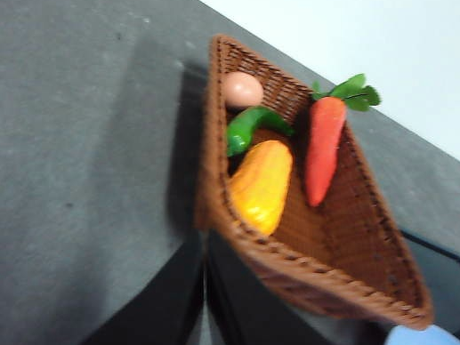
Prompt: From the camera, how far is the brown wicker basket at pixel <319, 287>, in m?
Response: 0.247 m

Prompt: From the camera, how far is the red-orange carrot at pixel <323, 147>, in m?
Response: 0.431 m

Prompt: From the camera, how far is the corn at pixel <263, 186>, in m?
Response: 0.294 m

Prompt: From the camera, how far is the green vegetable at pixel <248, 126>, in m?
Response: 0.383 m

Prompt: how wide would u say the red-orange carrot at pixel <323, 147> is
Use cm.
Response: 3.2 cm

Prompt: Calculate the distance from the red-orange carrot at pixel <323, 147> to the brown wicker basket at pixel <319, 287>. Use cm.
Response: 21.0 cm

